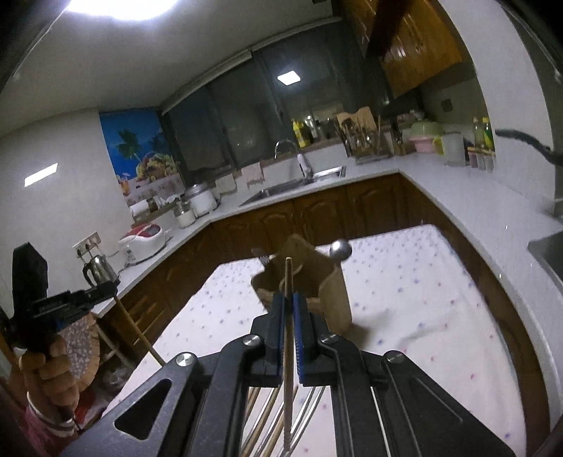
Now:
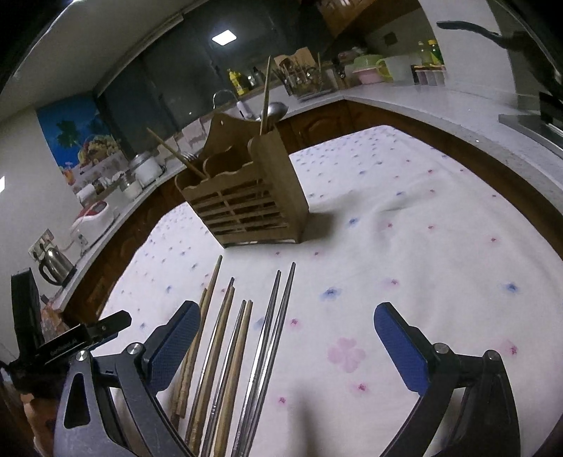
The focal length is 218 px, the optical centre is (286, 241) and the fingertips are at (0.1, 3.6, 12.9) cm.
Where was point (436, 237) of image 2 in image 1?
[433, 367]
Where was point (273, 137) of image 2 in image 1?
[337, 277]
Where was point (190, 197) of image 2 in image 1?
[262, 296]
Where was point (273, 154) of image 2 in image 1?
[335, 291]
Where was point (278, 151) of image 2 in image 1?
[337, 286]
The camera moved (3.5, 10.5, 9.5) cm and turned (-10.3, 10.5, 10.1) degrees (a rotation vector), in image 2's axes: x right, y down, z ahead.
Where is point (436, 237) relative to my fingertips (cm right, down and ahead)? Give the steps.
Match in image 1: (433, 367)
Lens distortion: too large to triangulate
Estimated depth ≈ 18.4 cm
Right of the camera ≈ 15.4 cm
Down from the camera ≈ -0.4 cm
Offset = (right, down, depth) − fingertips = (15.4, -0.4, 18.4) − (0.1, 3.6, 12.9) = (15.3, -4.0, 5.5) cm
Between the fingers? no
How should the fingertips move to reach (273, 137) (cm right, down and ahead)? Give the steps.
Match in image 1: (337, 277)
Lens distortion: too large to triangulate
Estimated depth ≈ 23.0 cm
Right of the camera ≈ -1.5 cm
Down from the camera ≈ -11.9 cm
Offset = (right, down, depth) − fingertips = (-1.5, -11.9, 23.0) − (0.1, 3.6, 12.9) = (-1.6, -15.5, 10.1) cm
Between the fingers? no
